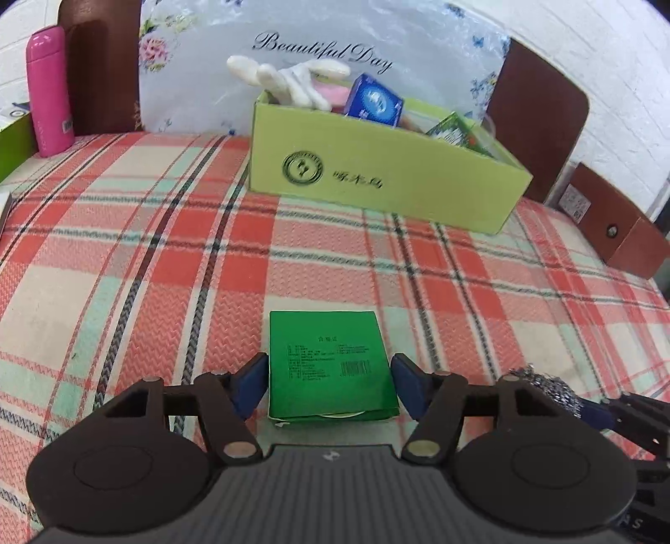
Edge to edge, how wide is the flat green box? Measure in centimeters. -> 5.6 cm
What distance separates the blue packet at pixel (374,100) from the yellow-green carton at pixel (377,179)? Measure in centimeters. -> 8.8 cm
how far the green packet at pixel (452,129) from the plaid sheet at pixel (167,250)
Measure in centimeters. -> 28.3 cm
Which has the lower depth value, the flat green box or the green packet at pixel (452,129)? -> the flat green box
